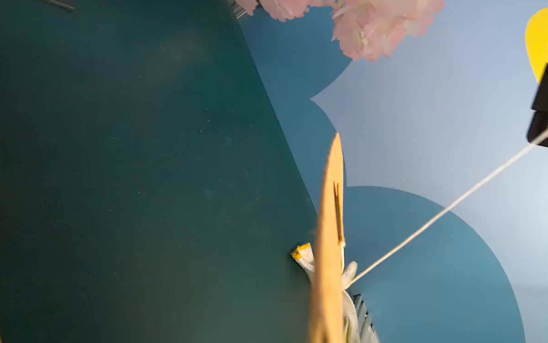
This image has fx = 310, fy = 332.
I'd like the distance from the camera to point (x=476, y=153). 586 millimeters or so.
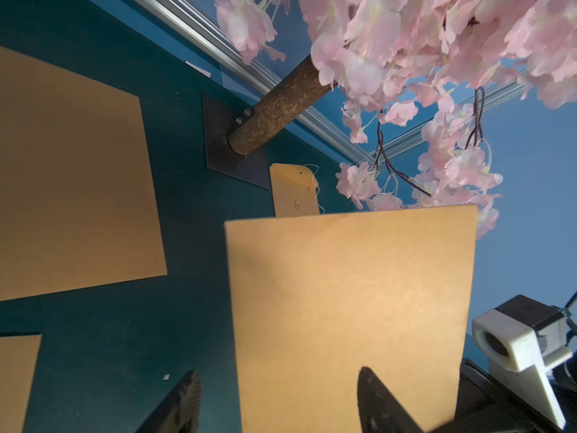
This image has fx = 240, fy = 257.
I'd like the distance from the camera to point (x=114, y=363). 228 millimeters or so.
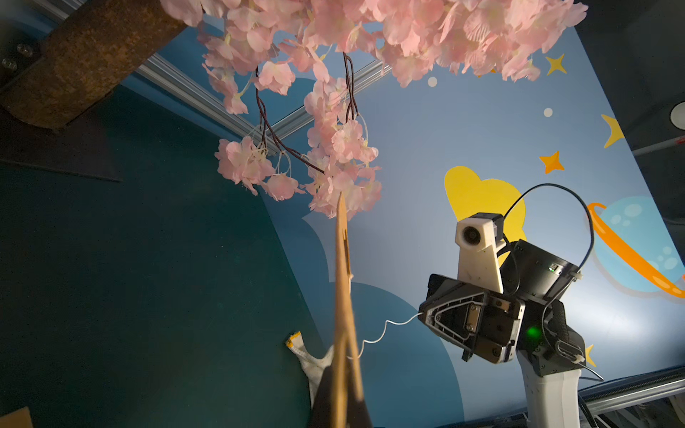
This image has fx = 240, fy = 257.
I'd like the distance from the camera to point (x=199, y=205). 451 millimeters or so.
